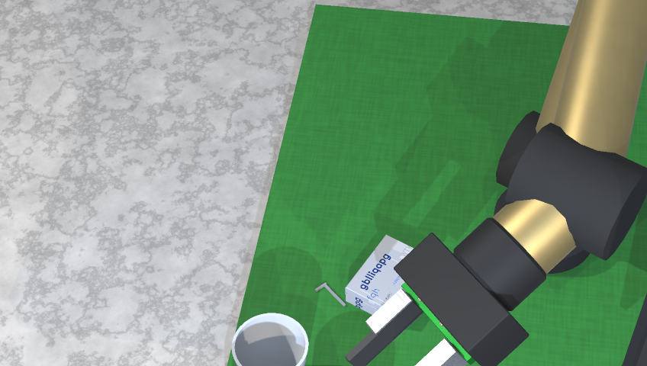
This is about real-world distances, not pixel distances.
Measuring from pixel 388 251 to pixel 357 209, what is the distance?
9.2 cm

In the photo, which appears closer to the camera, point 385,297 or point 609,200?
point 609,200

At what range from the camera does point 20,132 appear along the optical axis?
2.384 meters

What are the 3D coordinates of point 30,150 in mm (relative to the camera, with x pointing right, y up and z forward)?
(-614, 68, 2349)

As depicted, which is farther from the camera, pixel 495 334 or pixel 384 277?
pixel 384 277

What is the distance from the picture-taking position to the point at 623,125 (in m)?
0.968

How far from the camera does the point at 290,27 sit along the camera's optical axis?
8.443 ft

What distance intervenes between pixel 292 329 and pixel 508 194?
0.916 feet

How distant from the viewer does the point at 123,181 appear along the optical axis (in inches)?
90.01

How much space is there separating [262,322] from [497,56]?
541 mm

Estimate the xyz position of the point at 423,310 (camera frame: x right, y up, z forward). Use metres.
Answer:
(0.088, -0.113, 0.987)

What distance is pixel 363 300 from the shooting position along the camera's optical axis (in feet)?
3.932

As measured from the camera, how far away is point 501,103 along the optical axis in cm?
140.8

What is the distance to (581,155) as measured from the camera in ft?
3.096

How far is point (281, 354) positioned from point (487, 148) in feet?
1.268

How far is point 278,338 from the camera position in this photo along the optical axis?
3.735 ft

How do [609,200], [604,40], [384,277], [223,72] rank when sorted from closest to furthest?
[609,200] < [604,40] < [384,277] < [223,72]

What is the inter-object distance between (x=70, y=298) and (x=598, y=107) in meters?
1.373

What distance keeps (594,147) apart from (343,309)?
37.5 centimetres

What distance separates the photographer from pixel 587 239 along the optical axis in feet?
3.078

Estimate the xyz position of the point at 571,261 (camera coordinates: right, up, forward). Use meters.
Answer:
(0.271, -0.086, 1.224)

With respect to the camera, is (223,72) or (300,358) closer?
(300,358)

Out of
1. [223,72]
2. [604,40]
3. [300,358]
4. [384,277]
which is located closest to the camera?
[604,40]
